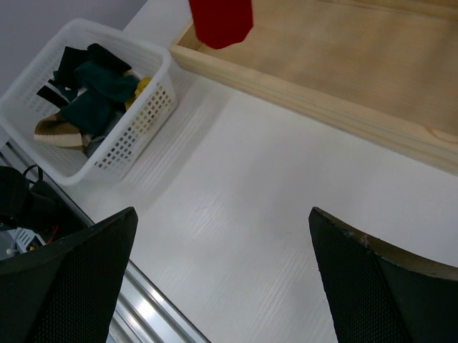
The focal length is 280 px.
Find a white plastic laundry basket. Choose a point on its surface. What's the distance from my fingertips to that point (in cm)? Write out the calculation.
Where the fingertips would meet: at (221, 211), depth ≈ 14.9 cm
White plastic laundry basket: at (23, 108), depth ≈ 58.4 cm
Ahead = object depth − fingertip depth = 58.4 − 14.9 = 43.5 cm
Right of the fingertips ≈ -43.0 cm
Down from the fingertips ≈ -15.7 cm
Distance = √(ahead² + right² + down²) = √(43.5² + (-43.0)² + (-15.7)²) = 63.1 cm
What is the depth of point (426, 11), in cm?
40.8
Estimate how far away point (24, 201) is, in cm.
44.4
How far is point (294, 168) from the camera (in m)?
0.399
